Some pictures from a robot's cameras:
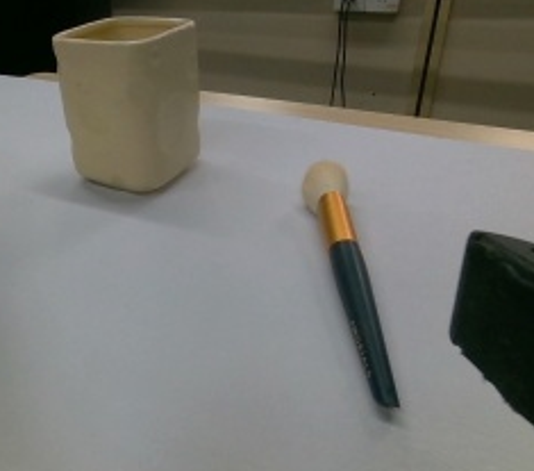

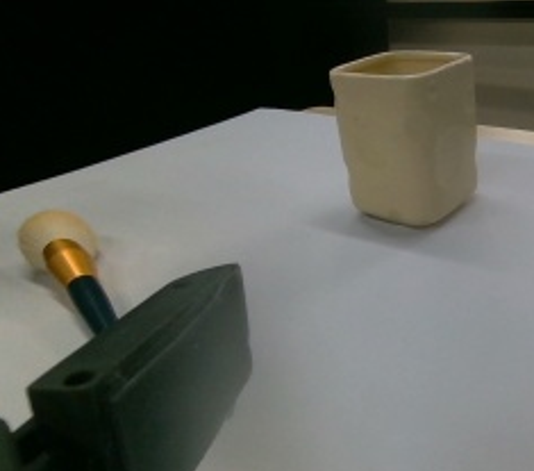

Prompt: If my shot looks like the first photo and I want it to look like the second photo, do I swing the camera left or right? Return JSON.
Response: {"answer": "left"}

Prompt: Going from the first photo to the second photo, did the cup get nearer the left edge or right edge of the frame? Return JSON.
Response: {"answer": "right edge"}

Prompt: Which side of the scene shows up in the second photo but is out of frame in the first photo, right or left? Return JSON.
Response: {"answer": "left"}

